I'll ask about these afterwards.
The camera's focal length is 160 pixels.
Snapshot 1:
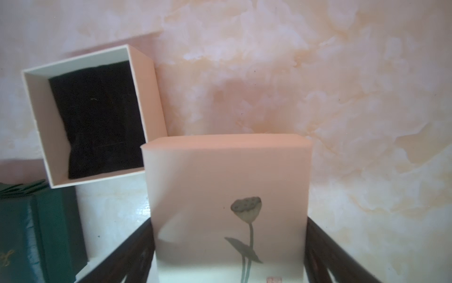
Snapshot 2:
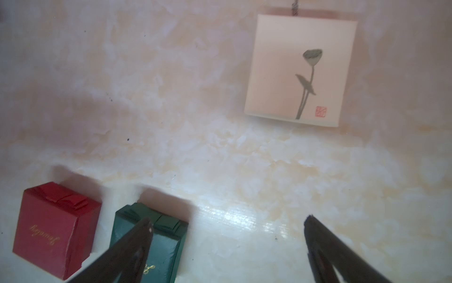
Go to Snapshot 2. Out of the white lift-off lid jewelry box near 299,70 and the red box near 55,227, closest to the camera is the white lift-off lid jewelry box.
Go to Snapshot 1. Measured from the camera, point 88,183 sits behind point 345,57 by 0.9 inches.
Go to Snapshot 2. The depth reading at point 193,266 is 8.3 inches.
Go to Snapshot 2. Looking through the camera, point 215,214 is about 8.0 inches away.
